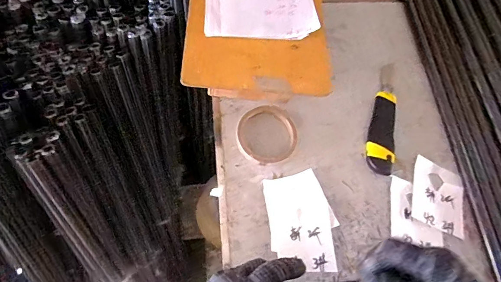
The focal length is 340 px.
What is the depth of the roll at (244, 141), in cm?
51.5
